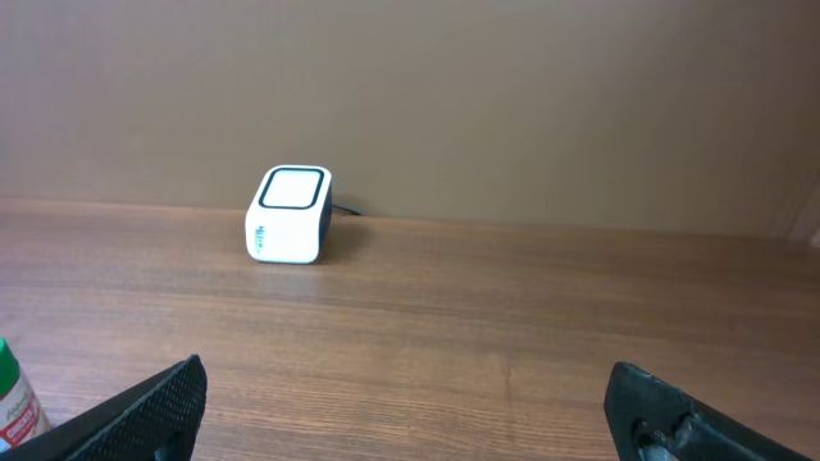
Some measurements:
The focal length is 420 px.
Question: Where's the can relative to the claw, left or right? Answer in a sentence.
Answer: For the can, it's left.

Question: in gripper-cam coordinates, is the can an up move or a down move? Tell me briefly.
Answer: Direction: down.

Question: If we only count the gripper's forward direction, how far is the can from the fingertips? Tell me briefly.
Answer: Close to 10.1 centimeters.

